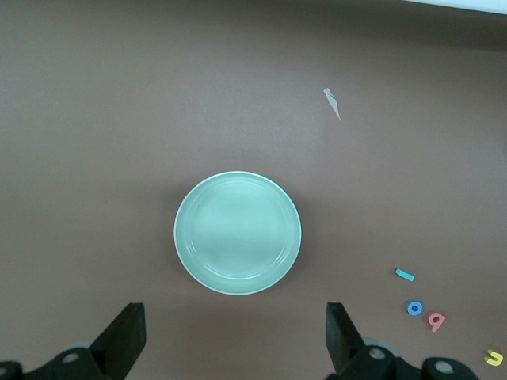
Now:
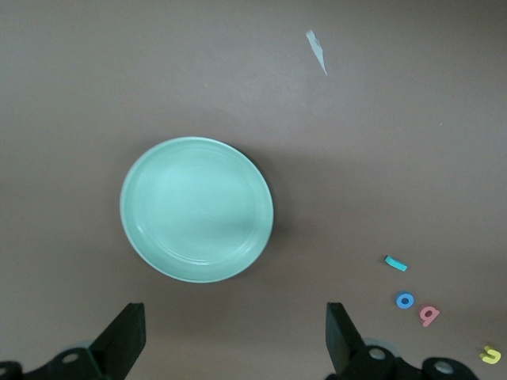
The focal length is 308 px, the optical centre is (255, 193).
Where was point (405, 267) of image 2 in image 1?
[412, 278]
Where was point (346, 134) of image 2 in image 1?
[358, 166]
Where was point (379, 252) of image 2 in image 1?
[389, 265]
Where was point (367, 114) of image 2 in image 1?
[374, 151]
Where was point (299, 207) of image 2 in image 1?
[321, 227]
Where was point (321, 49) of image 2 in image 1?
[335, 101]
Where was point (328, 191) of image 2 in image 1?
[345, 214]
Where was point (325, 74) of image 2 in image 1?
[340, 120]
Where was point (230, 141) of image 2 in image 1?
[263, 174]
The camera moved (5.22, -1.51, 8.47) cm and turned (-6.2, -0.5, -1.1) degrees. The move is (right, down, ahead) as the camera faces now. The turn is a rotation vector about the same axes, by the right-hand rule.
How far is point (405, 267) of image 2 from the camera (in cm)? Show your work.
Match in image 1: (412, 278)
Lens distortion: small
Without the rotation = (412, 278) rotated by (6.2, 0.5, 1.1) degrees = (410, 246)
Shift in y = 246 - 267 = -21 px
Pixels from centre = 246 - 193 = 53 px
Depth = (focal length * move down - pixels from centre * move ahead) / shift = (308 * (-1.51) - 53 * 8.47) / (-21) = (-465.08 - 448.91) / (-21) = -913.99 / (-21) = 43.5 cm
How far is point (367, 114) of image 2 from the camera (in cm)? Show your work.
Match in image 1: (374, 151)
Lens distortion: small
Without the rotation = (374, 151) rotated by (6.2, 0.5, 1.1) degrees = (381, 119)
Shift in x = 381 - 367 = 14 px
Pixels from centre = 381 - 255 = 126 px
Depth = (focal length * move right - pixels from centre * move ahead) / shift = (308 * 5.22 - 126 * 8.47) / 14 = (1607.76 - 1067.22) / 14 = 540.54 / 14 = 38.6 cm
